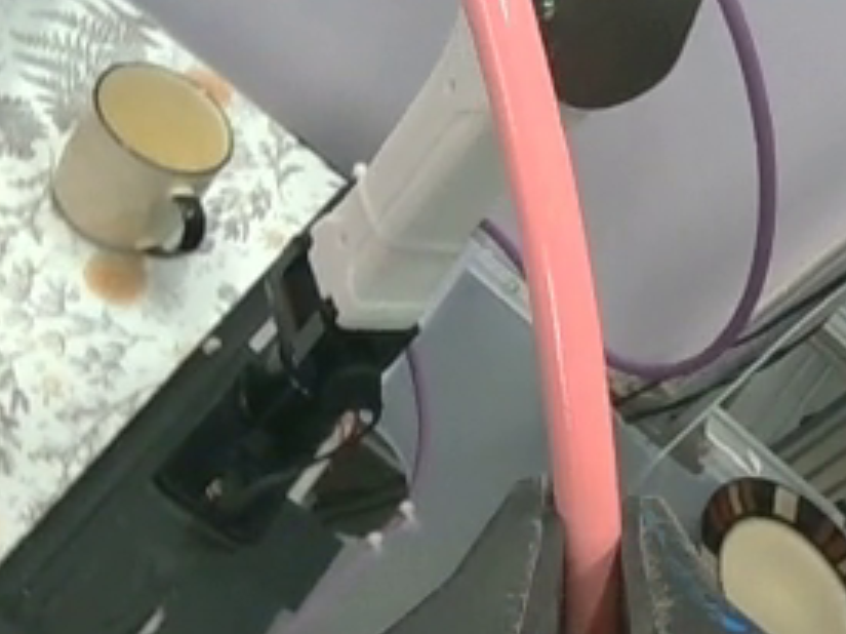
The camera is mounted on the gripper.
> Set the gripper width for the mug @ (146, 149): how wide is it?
Around 87 mm
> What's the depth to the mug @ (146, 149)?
Around 723 mm
